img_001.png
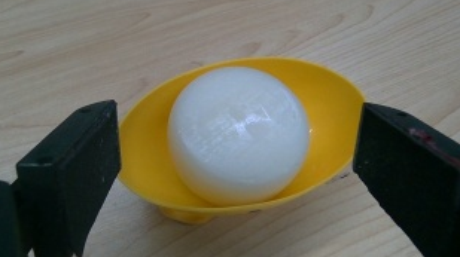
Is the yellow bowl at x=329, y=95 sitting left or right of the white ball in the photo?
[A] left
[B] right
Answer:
[B]
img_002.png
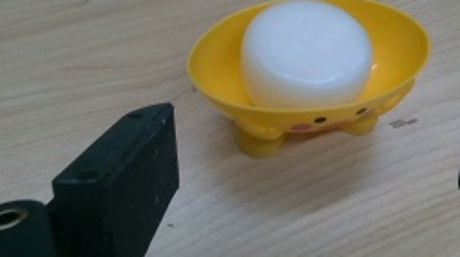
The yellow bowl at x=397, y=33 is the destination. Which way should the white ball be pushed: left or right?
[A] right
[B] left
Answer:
[A]
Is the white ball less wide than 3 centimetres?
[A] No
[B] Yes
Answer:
[A]
